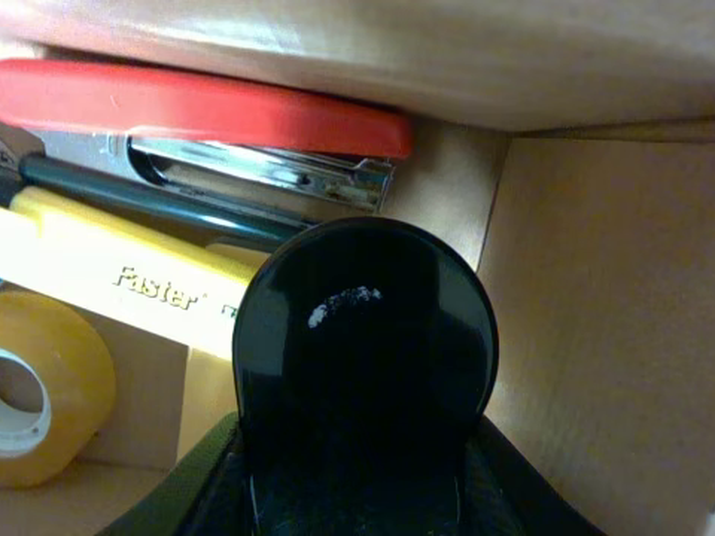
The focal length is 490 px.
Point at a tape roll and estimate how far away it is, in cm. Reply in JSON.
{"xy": [2, 445], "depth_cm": 14.0}
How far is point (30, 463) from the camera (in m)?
0.139
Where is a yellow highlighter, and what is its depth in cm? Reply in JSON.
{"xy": [58, 247], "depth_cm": 10.7}
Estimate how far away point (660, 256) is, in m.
0.072
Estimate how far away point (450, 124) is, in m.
0.130
